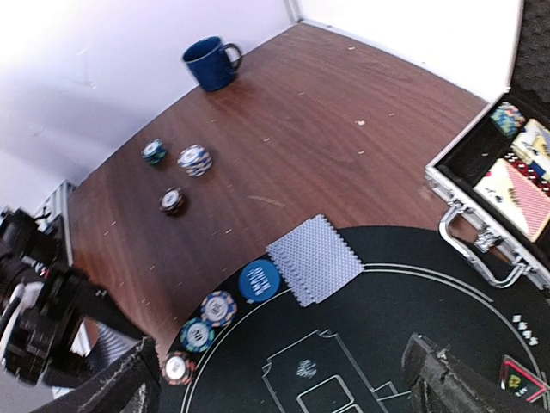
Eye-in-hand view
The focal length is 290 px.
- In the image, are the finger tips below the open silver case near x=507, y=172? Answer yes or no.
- Yes
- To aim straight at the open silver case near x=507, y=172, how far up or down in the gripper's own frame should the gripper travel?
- 1.4cm up
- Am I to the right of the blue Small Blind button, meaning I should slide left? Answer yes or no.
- Yes
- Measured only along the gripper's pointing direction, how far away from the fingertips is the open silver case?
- 19.6cm
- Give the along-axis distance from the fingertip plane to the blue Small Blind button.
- 19.3cm
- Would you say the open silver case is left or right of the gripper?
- Right
